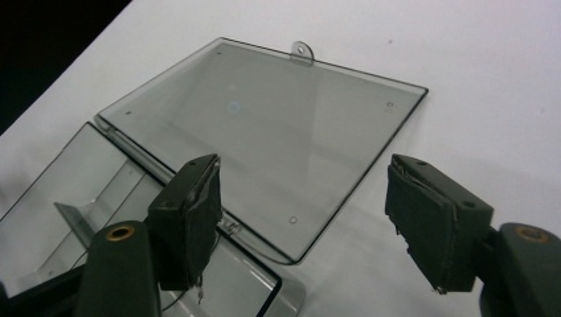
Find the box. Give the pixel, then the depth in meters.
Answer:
(65,192), 0.204 meters

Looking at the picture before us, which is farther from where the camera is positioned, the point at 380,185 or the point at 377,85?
the point at 377,85

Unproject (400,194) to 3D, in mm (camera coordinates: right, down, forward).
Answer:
(38, 12, 92)

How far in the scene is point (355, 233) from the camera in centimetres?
14.5

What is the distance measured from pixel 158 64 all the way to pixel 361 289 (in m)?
0.267

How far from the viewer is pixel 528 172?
130 mm

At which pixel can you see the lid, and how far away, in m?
[265,124], 0.198 m

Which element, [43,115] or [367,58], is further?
[43,115]

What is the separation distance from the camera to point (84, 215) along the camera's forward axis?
0.682 feet

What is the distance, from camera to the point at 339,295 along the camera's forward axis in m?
0.134

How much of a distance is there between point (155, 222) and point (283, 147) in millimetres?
123

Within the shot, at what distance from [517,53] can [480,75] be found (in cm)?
2.2

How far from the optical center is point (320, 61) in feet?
0.675

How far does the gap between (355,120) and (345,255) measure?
79 mm

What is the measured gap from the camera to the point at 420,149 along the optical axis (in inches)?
5.99

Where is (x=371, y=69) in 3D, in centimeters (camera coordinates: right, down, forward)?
(5.9, -5.8, 18.7)

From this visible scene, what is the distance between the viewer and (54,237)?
222 mm

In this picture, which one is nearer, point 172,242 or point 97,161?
point 172,242

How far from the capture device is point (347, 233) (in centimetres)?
14.6
